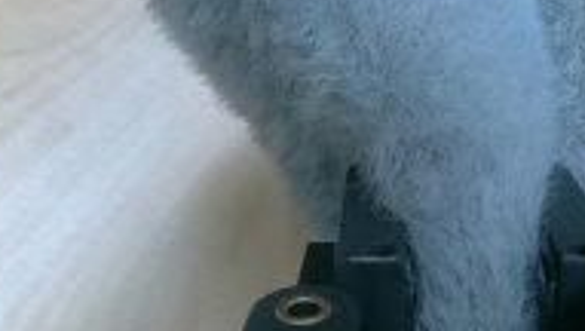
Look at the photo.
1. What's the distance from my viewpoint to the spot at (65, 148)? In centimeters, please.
21.1 cm.
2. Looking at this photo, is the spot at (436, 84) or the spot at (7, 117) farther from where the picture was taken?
The spot at (7, 117).
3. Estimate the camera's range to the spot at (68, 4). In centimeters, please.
23.1 cm.
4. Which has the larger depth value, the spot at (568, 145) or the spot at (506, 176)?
The spot at (568, 145).
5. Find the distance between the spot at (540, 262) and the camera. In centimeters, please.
8.6 cm.
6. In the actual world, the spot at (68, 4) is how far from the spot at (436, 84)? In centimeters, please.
17.0 cm.
